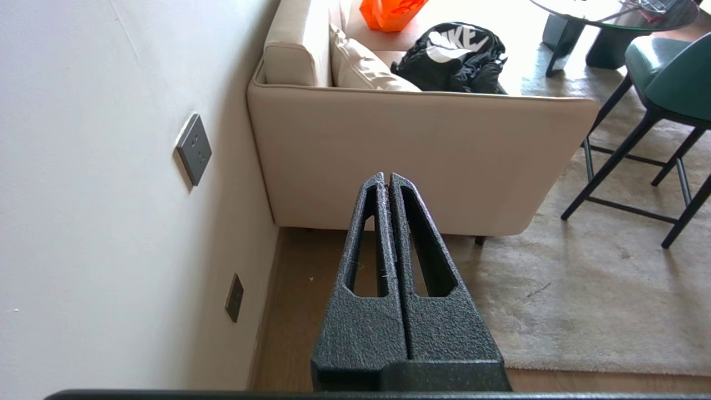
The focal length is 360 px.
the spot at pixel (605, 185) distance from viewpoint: 160 cm.
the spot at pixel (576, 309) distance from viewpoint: 122 cm.
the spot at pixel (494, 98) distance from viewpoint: 84 cm.
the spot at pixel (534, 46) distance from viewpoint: 246 cm.
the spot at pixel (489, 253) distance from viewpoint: 135 cm.
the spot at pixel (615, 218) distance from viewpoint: 147 cm.
